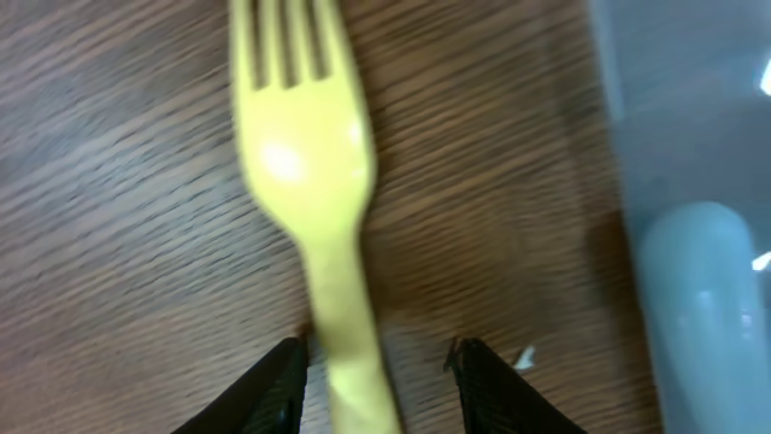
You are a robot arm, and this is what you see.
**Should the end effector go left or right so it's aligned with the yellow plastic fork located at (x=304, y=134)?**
Horizontally, the yellow plastic fork located at (x=304, y=134) is offset from the gripper to the left.

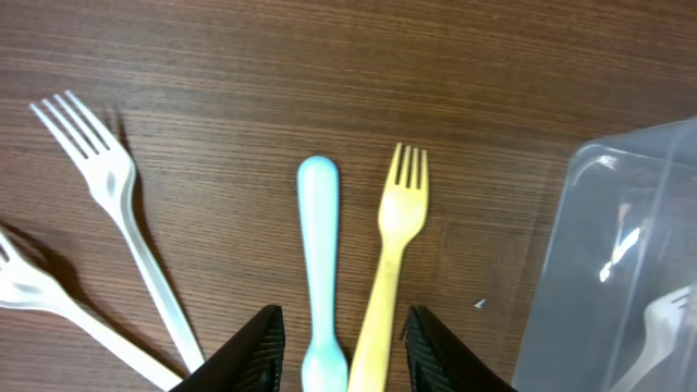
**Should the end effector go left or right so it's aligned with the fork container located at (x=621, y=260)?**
Horizontally, the fork container located at (x=621, y=260) is offset from the gripper to the right.

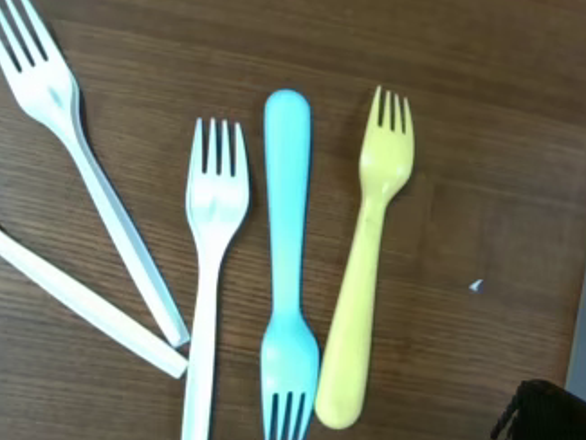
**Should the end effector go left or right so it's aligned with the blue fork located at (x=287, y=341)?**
Horizontally, the blue fork located at (x=287, y=341) is offset from the gripper to the right.

